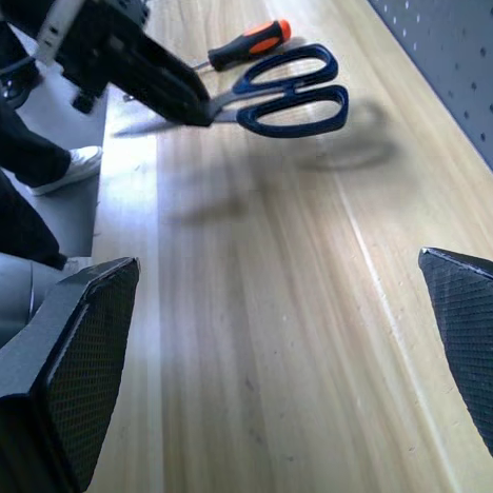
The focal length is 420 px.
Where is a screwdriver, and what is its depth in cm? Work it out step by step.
Pixel: (245, 45)
Opposite edges: (211, 65), (289, 26)
Size in the image = √((289 - 211)² + (65 - 26)²) = 87 px
Physical size ≈ 8.5 cm
Distance = focal length × physical size / size in the image = 420 × 8.5 / 87 = 41.0 cm
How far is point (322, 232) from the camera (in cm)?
27.4
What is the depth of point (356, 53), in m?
0.379
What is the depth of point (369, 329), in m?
0.229
